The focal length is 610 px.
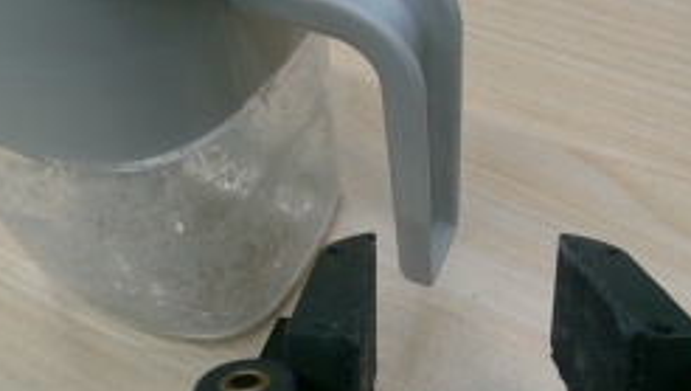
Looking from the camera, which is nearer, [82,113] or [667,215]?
[82,113]

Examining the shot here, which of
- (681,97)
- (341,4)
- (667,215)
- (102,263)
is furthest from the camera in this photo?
(681,97)

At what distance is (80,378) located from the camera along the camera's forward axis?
0.157 m

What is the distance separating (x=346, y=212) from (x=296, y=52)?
0.232ft

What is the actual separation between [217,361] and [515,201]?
0.099 metres

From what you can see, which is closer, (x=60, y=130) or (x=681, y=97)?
(x=60, y=130)

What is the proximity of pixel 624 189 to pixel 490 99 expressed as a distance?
58mm

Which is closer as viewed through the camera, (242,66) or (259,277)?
(242,66)

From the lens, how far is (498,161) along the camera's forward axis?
198 mm

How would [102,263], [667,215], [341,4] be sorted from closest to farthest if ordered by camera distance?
[341,4], [102,263], [667,215]

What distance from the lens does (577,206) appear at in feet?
0.601

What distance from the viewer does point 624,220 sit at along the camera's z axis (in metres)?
0.178

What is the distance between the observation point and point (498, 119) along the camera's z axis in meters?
0.211

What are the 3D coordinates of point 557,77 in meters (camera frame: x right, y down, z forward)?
(0.080, -0.044, 0.225)

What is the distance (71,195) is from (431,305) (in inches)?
3.58

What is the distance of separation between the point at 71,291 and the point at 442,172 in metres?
0.108

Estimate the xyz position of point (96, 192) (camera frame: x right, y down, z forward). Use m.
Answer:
(-0.045, 0.000, 0.118)

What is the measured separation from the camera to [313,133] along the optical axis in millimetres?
148

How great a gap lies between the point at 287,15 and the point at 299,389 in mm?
57

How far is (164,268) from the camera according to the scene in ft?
0.454

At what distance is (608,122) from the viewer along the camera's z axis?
20.7cm

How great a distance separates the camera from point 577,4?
10.04 inches

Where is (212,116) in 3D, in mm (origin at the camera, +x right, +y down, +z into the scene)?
(-23, -13, 111)
